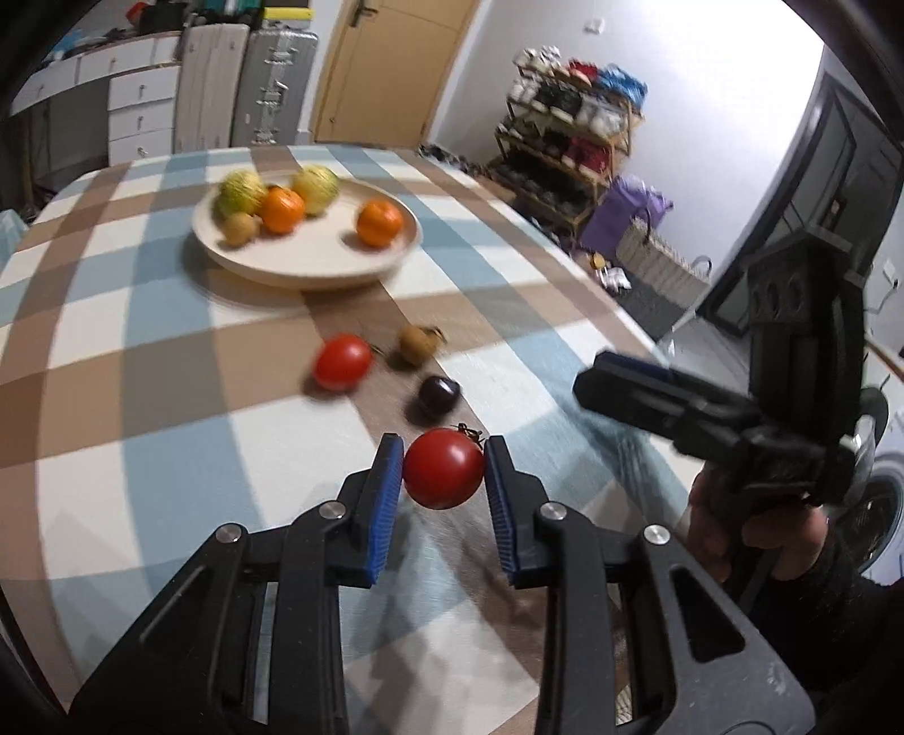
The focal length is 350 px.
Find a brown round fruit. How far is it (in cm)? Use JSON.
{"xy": [420, 344], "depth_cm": 23.4}
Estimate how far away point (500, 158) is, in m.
2.001
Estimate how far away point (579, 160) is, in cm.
153.3
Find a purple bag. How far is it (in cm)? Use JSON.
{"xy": [621, 217], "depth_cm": 138.2}
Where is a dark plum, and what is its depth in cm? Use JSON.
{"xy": [436, 397], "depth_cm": 21.2}
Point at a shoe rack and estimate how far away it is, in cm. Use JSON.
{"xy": [565, 130], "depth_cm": 158.3}
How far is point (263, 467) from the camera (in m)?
0.161
